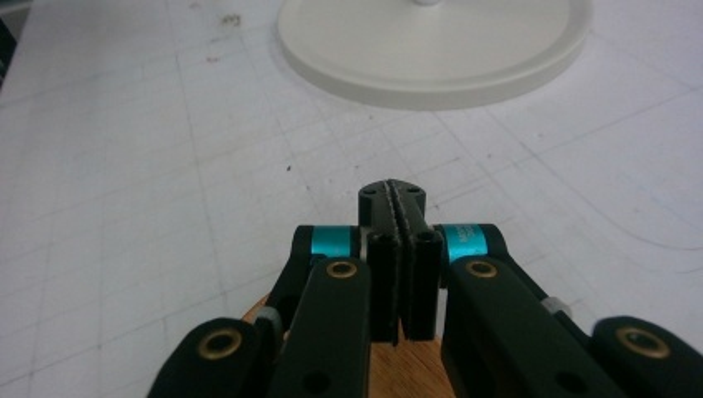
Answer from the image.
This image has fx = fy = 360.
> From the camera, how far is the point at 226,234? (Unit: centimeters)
Somewhere near 15.9 centimeters.
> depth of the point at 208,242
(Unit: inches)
Depth: 6.2 inches.
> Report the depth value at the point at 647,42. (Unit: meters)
Roughly 0.215 meters from the viewpoint.
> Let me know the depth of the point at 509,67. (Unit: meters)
Close to 0.194 meters.
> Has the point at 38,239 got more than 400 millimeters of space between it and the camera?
no
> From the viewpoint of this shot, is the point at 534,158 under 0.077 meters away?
no
